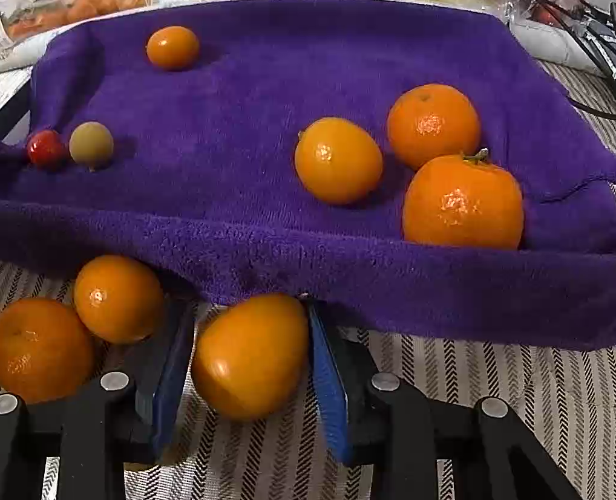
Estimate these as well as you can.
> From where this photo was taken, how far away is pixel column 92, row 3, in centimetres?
Looks like 30.1 cm.
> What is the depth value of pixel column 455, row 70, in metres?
0.212 m, roughly.
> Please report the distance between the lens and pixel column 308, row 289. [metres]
Approximately 0.117 m.
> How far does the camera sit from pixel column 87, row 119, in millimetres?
200 mm or so.
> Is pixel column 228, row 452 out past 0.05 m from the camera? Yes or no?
Yes
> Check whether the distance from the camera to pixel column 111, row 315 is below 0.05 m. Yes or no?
No
